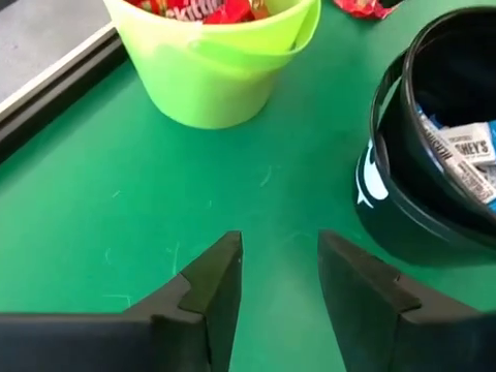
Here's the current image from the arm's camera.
Q: To keep the part of the black bucket at (486,67) in view, which half of the photo should you cover, the right or left?
A: left
Q: Measuring x from the photo's centre, increasing to the right, is the black bucket at (486,67)'s horizontal error negative or positive?
A: positive
